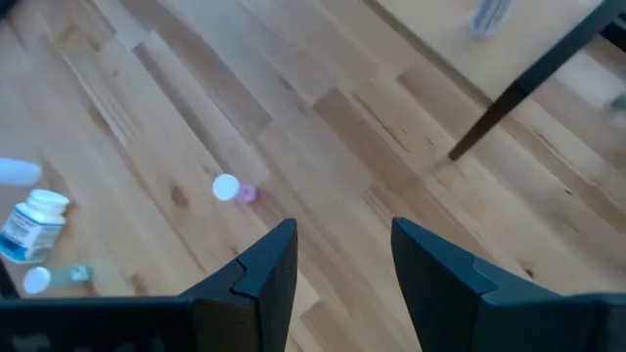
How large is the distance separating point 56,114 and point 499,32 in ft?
1.812

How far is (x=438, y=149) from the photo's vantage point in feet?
1.139

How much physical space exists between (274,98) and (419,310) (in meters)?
0.345

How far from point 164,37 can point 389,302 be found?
44.8 centimetres

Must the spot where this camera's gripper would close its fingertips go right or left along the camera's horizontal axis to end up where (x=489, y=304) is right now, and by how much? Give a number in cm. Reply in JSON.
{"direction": "right", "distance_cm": 2.0}

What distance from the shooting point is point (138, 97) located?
1.404 feet

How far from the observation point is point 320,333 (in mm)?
338

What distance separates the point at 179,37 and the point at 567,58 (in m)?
0.439

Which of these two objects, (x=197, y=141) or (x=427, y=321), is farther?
(x=197, y=141)

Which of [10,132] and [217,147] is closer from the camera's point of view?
[217,147]

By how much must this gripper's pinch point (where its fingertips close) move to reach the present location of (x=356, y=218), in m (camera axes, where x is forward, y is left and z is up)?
(0.242, -0.030, -0.027)

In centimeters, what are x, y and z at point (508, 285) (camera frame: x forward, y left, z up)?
(6.2, -3.7, -2.1)

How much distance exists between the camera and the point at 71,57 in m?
0.461

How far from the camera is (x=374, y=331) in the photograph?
329mm

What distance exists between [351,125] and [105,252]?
0.348 m

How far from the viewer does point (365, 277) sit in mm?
339

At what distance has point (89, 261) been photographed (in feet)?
1.311

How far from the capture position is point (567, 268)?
30.8 centimetres

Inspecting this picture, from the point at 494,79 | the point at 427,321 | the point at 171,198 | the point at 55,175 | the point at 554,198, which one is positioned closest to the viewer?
the point at 427,321

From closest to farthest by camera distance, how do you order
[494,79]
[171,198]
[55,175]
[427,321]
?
1. [427,321]
2. [494,79]
3. [171,198]
4. [55,175]

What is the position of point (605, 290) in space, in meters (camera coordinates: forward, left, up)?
(0.298, -0.272, -0.108)

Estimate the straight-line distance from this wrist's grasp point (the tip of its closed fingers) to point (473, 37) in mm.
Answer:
173

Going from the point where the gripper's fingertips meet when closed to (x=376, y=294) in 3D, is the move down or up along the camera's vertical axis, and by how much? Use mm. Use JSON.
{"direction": "down", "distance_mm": 106}

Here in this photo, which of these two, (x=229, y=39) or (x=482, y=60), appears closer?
(x=482, y=60)

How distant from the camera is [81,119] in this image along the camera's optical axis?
0.439 metres

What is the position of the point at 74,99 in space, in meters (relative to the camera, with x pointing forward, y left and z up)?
(0.448, 0.350, 0.112)

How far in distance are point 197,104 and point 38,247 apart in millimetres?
265
